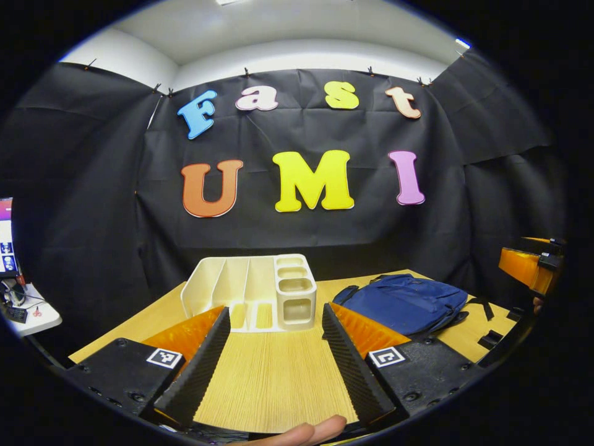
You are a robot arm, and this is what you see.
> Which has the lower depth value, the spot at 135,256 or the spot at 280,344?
spot at 280,344
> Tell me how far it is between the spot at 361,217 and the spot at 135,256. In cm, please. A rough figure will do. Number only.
108
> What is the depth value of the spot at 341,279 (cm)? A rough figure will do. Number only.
84
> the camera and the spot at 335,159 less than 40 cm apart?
No
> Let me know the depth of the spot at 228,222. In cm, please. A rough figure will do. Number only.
80
